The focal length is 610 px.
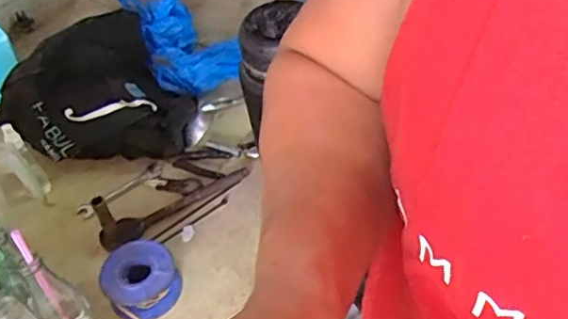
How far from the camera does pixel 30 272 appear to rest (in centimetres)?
64.0

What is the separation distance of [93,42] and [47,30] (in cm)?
33.6

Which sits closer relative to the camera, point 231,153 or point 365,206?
point 365,206

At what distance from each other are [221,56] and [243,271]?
0.450m

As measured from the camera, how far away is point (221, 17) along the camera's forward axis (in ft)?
4.321

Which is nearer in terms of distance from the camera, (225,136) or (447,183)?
(447,183)

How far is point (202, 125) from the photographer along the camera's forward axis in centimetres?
103.7

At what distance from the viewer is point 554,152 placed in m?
0.224

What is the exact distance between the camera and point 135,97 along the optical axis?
103.4cm

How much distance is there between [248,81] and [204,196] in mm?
228

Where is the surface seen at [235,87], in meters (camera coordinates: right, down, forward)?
(-0.090, -0.133, 1.137)

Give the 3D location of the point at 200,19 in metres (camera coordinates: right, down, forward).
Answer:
(-0.175, -0.292, 1.301)

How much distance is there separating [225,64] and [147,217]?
340mm

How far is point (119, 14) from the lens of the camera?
113.7cm

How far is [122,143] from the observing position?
102.4cm

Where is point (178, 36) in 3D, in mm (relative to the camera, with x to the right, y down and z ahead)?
(-202, -235, 1188)

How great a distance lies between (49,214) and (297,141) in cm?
69.4

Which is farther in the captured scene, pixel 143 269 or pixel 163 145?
pixel 163 145

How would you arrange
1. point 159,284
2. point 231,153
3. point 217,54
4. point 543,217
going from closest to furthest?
point 543,217, point 159,284, point 231,153, point 217,54

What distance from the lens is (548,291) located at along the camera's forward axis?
24.5 cm

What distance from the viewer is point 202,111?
1050 millimetres

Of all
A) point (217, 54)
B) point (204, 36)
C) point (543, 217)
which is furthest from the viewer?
point (204, 36)

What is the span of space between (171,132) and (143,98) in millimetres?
73
